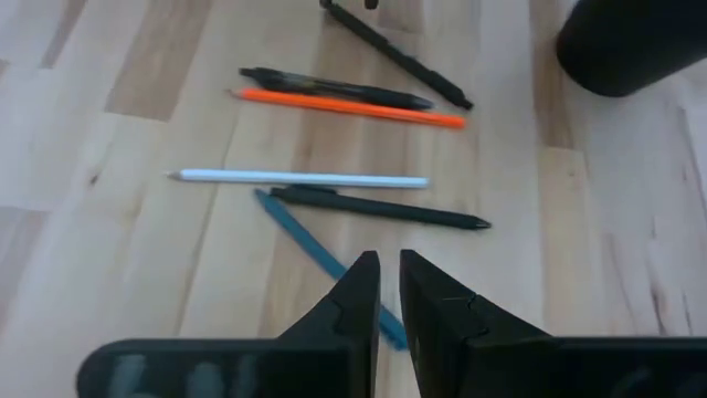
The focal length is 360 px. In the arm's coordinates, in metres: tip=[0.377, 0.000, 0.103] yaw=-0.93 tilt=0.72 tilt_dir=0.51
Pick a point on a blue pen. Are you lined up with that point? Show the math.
Blue pen: pixel (391, 325)
Going straight down, the gripper lands at: (350, 297)
Gap right in the picture ≈ 0.024 m
Gap up in the picture ≈ -0.017 m
Picture right, in the arm's axes = (cos(yaw), sin(yaw)) = (cos(-0.93), sin(-0.93)) = (0.598, -0.802)
Picture up, in the arm's axes = (-sin(yaw), cos(yaw)) = (0.802, 0.598)
Move = gap right * picture right + gap up * picture up = 0.024 * (0.598, -0.802) + (-0.017) * (0.802, 0.598) = (0.001, -0.029) m
Target = tip + move = (0.377, 0.000) + (0.001, -0.029) = (0.378, -0.029) m
Distance to move = sqrt(0.001^2 + (-0.029)^2) = 0.029 m
Lined up (within 0.02 m)? 0.029 >= 0.02, so no
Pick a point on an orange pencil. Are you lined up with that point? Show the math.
Orange pencil: pixel (317, 103)
Going straight down, the gripper lands at: (350, 297)
Gap right in the picture ≈ -0.025 m
Gap up in the picture ≈ 0.135 m
Picture right, in the arm's axes = (cos(yaw), sin(yaw)) = (cos(-0.93), sin(-0.93)) = (0.598, -0.802)
Picture up, in the arm's axes = (-sin(yaw), cos(yaw)) = (0.802, 0.598)
Move = gap right * picture right + gap up * picture up = -0.025 * (0.598, -0.802) + 0.135 * (0.802, 0.598) = (0.093, 0.101) m
Target = tip + move = (0.377, 0.000) + (0.093, 0.101) = (0.470, 0.101) m
Distance to move = sqrt(0.093^2 + 0.101^2) = 0.137 m
Lined up (within 0.02 m)? 0.137 >= 0.02, so no
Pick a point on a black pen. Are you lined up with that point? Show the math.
Black pen: pixel (315, 197)
Going straight down, the gripper lands at: (350, 297)
Gap right in the picture ≈ -0.024 m
Gap up in the picture ≈ 0.062 m
Picture right, in the arm's axes = (cos(yaw), sin(yaw)) = (cos(-0.93), sin(-0.93)) = (0.598, -0.802)
Picture up, in the arm's axes = (-sin(yaw), cos(yaw)) = (0.802, 0.598)
Move = gap right * picture right + gap up * picture up = -0.024 * (0.598, -0.802) + 0.062 * (0.802, 0.598) = (0.035, 0.056) m
Target = tip + move = (0.377, 0.000) + (0.035, 0.056) = (0.412, 0.056) m
Distance to move = sqrt(0.035^2 + 0.056^2) = 0.066 m
Lined up (within 0.02 m)? 0.066 >= 0.02, so no
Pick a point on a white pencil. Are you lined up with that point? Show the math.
White pencil: pixel (190, 175)
Going straight down, the gripper lands at: (350, 297)
Gap right in the picture ≈ -0.105 m
Gap up in the picture ≈ 0.075 m
Picture right, in the arm's axes = (cos(yaw), sin(yaw)) = (cos(-0.93), sin(-0.93)) = (0.598, -0.802)
Picture up, in the arm's axes = (-sin(yaw), cos(yaw)) = (0.802, 0.598)
Move = gap right * picture right + gap up * picture up = -0.105 * (0.598, -0.802) + 0.075 * (0.802, 0.598) = (-0.003, 0.129) m
Target = tip + move = (0.377, 0.000) + (-0.003, 0.129) = (0.374, 0.129) m
Distance to move = sqrt((-0.003)^2 + 0.129^2) = 0.129 m
Lined up (within 0.02 m)? 0.129 >= 0.02, so no
